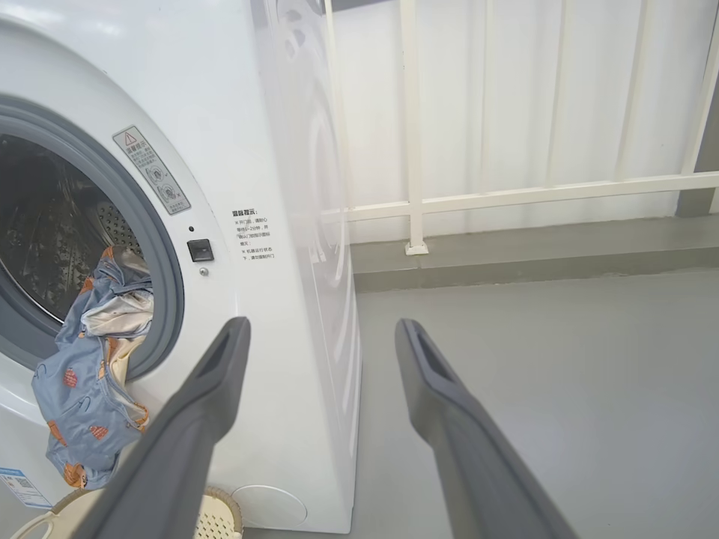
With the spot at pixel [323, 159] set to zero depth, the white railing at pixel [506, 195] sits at 589mm.
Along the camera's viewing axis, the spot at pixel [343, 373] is 511mm out.
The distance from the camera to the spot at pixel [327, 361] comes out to 393mm.
